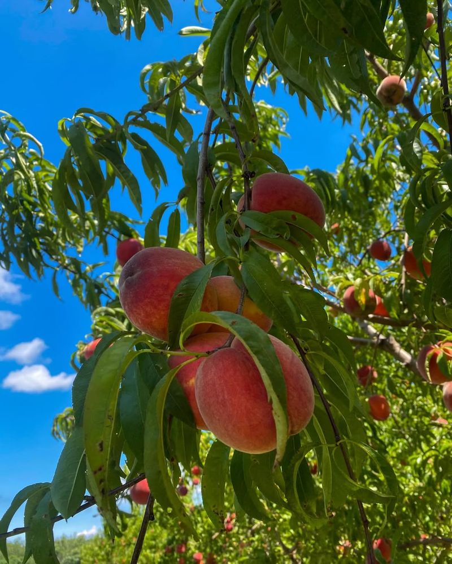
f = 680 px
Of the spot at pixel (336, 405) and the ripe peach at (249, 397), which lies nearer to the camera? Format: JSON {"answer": "ripe peach at (249, 397)"}
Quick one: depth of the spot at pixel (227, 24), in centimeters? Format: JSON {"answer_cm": 47.3}
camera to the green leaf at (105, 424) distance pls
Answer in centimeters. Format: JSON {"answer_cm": 41.1}
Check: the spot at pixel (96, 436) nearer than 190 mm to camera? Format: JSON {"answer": false}
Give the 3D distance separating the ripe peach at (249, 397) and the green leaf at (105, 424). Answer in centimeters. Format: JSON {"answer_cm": 9.0}
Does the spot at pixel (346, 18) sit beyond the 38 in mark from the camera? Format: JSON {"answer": false}
